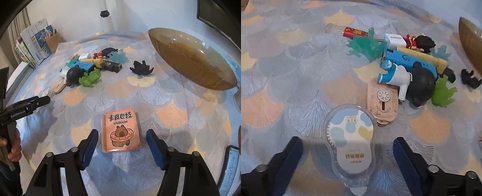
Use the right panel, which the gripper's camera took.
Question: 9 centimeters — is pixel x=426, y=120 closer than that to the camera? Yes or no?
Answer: no

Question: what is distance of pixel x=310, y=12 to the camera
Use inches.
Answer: 9.7 inches or so.

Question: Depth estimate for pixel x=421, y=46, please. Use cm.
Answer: The camera is 22.4 centimeters from pixel x=421, y=46.

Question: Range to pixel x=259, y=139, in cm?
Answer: It's 10.5 centimeters away.

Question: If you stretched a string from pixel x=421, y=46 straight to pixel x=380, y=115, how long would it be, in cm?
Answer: Around 15.7 centimeters, point to point.

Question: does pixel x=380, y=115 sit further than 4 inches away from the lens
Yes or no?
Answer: yes

